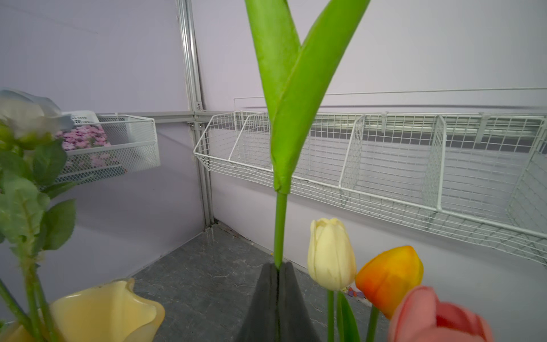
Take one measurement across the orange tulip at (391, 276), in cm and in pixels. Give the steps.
Real span ≈ 4.2 cm
Edge pixels: (369, 300), (415, 252)
Apparent span = √((415 - 369)² + (300 - 252)²) = 66 px
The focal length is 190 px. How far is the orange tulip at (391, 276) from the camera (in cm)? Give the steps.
Distance = focal length · real span / apparent span = 190 · 4.2 / 66 = 12.1 cm
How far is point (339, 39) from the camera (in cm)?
6.1
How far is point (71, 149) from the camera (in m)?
0.350
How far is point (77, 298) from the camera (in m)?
0.202
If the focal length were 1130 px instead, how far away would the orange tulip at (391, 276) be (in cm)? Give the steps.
Distance = focal length · real span / apparent span = 1130 · 4.2 / 66 = 71.9 cm
